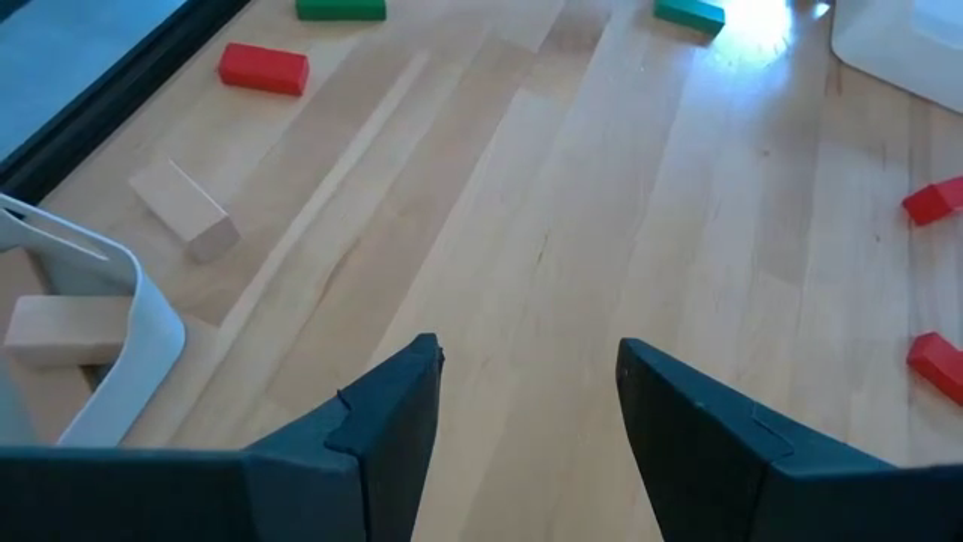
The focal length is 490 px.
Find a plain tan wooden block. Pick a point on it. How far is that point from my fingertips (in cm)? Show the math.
Where the fingertips would meet: pixel (531, 362), depth: about 11.0 cm
Plain tan wooden block: pixel (169, 190), depth: about 30.5 cm
Ahead = object depth - fingertip depth = 30.5 - 11.0 = 19.5 cm
Right of the fingertips: about -21.0 cm
Down from the fingertips: about -7.3 cm
Distance = sqrt(ahead^2 + right^2 + down^2) = sqrt(19.5^2 + (-21.0)^2 + (-7.3)^2) = 29.6 cm
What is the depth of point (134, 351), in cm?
24.2
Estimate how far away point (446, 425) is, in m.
0.304
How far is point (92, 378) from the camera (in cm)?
26.5
